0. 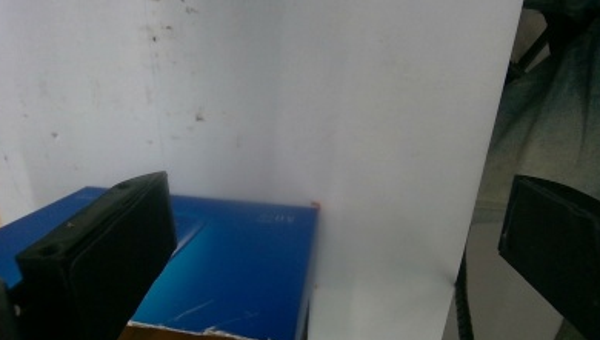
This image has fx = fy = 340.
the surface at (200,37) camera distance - 11.1 inches.
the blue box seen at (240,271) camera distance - 8.9 inches.
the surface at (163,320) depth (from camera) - 7.2 inches.
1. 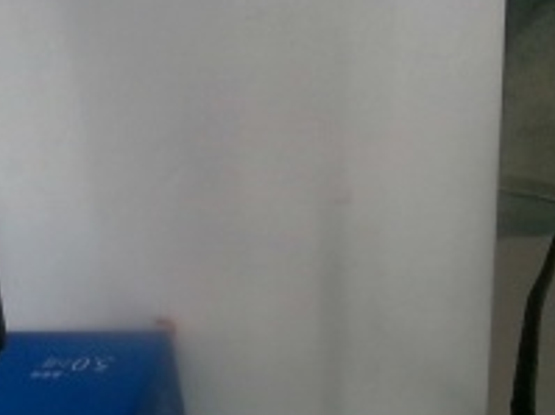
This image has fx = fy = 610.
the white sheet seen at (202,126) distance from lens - 9.6 inches.
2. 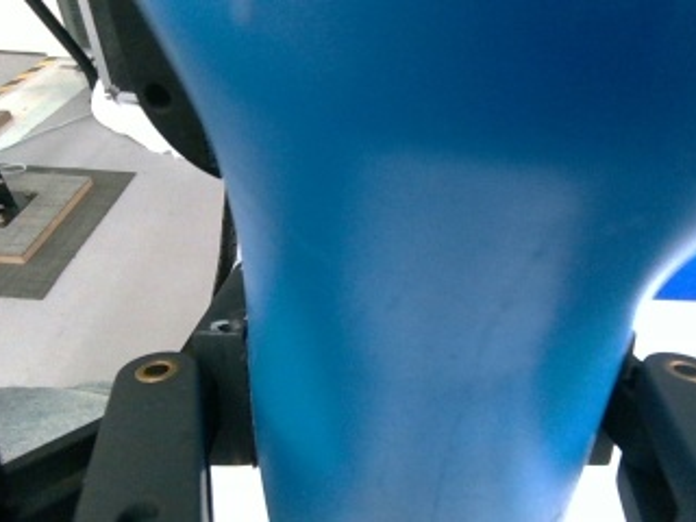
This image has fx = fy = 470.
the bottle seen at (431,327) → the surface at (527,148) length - 0.9 inches.
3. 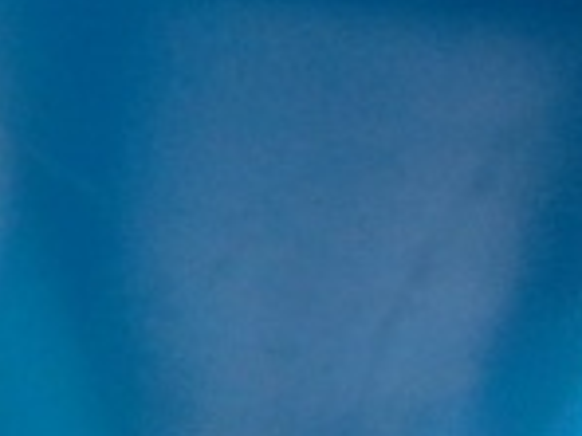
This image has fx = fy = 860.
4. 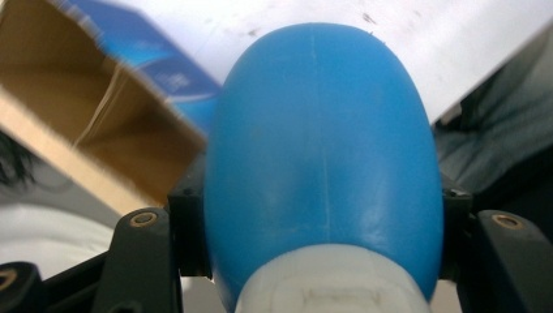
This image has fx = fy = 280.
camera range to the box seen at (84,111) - 12.1 inches.
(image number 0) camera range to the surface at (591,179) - 14.8 inches.
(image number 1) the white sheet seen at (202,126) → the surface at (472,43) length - 4.2 inches.
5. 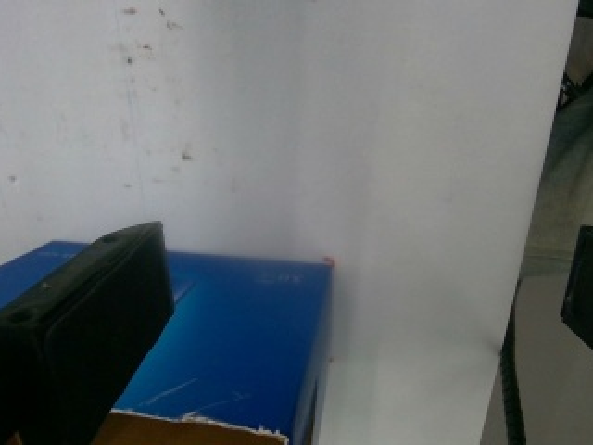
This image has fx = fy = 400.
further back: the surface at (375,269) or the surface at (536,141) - The surface at (375,269).
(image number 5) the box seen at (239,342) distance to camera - 9.0 inches.
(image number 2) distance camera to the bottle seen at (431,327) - 2.2 inches.
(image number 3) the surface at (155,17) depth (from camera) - 1.7 inches.
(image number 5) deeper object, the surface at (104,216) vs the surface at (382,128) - The surface at (104,216).
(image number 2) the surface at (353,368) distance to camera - 2.4 inches.
